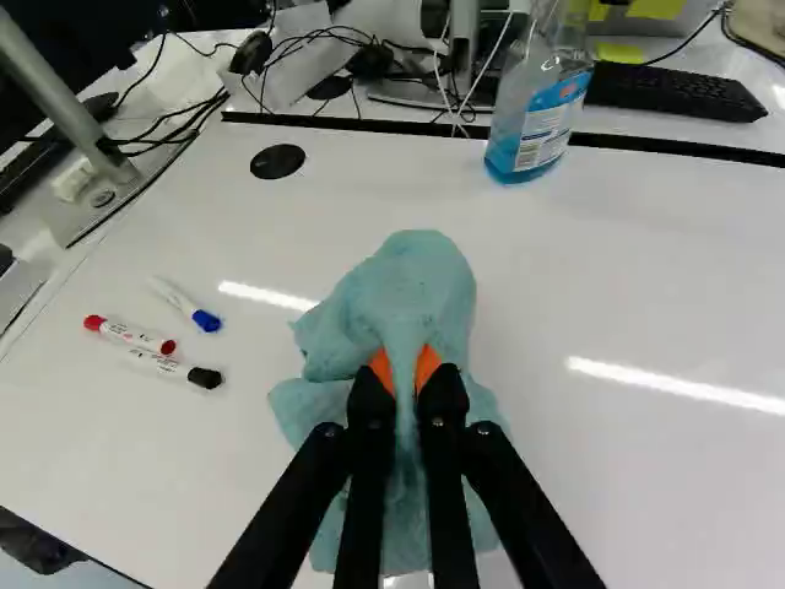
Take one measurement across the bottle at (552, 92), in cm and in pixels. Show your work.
Real span ≈ 9.6 cm
Edge pixels: (501, 80), (581, 100)
Span in pixels = √((581 - 501)² + (100 - 80)²) = 82 px
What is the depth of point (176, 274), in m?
0.365
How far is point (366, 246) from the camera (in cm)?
36.7
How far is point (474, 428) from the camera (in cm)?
12.5
